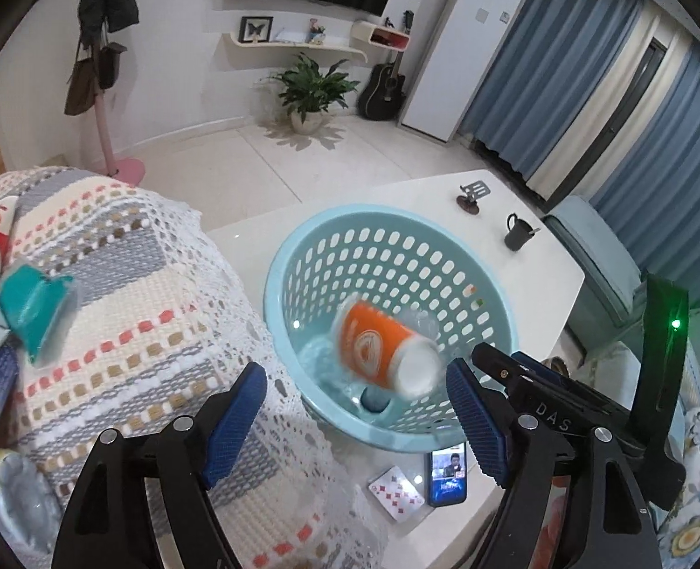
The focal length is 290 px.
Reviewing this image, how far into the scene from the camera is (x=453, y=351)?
0.362 m

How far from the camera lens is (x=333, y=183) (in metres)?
1.435

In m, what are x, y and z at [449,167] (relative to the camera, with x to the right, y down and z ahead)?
(0.746, -0.887, 1.960)

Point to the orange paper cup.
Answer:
(381, 351)

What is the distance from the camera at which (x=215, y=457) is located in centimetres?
6.2

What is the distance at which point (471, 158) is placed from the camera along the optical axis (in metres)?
2.227

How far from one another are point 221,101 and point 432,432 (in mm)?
1866

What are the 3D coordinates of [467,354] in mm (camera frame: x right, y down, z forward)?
(149, 88, 335)

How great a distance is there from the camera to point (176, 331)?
0.395 ft

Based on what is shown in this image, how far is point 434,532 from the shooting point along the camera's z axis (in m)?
0.332

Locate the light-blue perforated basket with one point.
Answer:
(311, 243)

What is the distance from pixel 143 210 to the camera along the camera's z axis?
14.5 cm

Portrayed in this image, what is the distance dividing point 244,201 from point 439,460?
121.0 centimetres

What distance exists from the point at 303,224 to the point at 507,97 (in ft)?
8.358

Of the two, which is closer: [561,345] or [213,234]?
[213,234]

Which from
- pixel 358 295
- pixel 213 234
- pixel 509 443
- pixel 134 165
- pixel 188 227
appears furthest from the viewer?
pixel 134 165

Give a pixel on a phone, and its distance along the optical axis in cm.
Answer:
(447,479), 38.0 cm

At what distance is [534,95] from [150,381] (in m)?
2.707

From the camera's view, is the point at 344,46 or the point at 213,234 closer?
the point at 213,234

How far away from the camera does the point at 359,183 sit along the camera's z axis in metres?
1.491
